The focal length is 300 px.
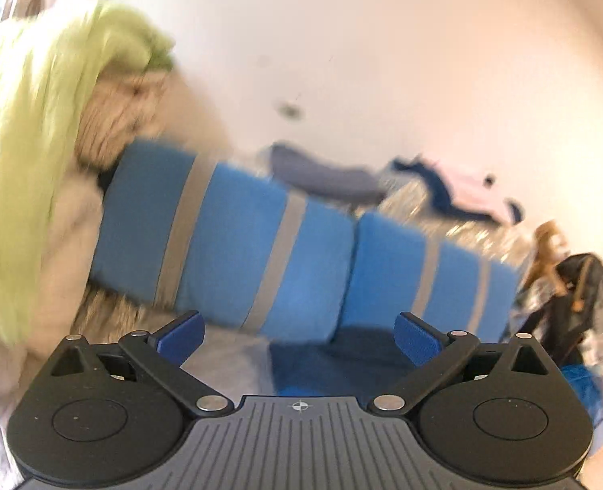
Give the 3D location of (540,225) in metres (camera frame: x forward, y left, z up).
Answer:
(0.921, -0.978, 0.081)

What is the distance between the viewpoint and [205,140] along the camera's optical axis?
81.1cm

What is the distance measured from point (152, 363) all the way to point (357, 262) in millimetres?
614

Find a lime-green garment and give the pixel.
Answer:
(29,147)

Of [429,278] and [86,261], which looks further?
[429,278]

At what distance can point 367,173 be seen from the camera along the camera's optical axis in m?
0.806

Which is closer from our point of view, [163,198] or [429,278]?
[163,198]

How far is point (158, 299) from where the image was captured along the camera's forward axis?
1.678 ft

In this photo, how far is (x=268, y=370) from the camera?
54.2 cm

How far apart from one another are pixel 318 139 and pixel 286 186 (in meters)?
0.305

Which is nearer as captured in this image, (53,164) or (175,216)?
(53,164)

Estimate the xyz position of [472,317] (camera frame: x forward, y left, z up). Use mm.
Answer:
(702, -473, -200)

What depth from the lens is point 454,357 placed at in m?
0.072

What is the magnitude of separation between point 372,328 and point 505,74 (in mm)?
1036

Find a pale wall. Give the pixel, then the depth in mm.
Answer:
[378, 58], 761 mm

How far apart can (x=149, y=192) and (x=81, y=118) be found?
0.636ft

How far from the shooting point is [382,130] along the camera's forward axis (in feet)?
2.779

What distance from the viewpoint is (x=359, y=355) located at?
0.574 m

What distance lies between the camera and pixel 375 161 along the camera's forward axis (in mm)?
880
